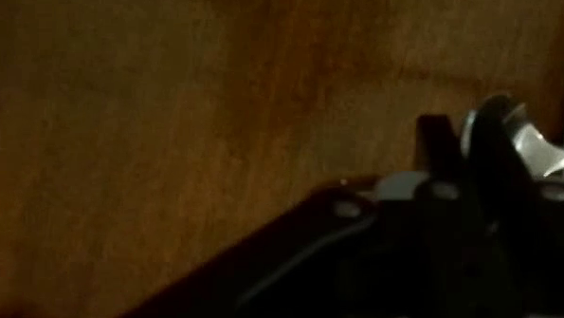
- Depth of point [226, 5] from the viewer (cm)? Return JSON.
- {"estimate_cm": 31}
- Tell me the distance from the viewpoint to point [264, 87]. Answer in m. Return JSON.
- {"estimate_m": 0.32}
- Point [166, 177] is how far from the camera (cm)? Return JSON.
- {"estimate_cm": 33}
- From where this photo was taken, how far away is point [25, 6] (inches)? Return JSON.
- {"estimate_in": 12}
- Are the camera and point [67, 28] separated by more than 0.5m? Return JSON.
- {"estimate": false}
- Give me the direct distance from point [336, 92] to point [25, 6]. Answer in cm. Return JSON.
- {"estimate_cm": 14}
